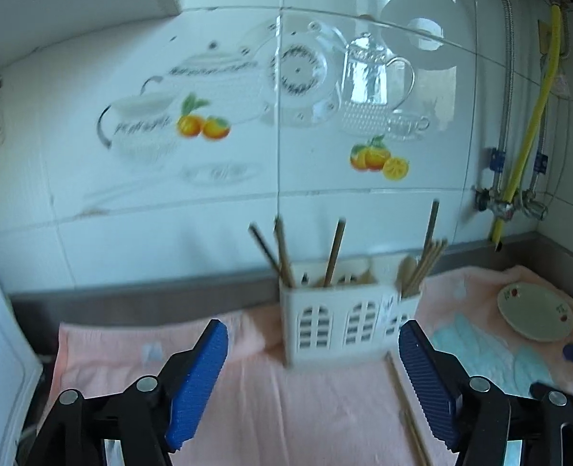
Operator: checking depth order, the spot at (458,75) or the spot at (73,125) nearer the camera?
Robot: The spot at (73,125)
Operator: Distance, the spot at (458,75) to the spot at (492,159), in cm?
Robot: About 16.1 centimeters
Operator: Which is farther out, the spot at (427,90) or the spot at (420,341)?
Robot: The spot at (427,90)
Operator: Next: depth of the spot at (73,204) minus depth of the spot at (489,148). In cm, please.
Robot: About -10.4 centimeters
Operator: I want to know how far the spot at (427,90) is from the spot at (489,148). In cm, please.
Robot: About 17.9 centimeters
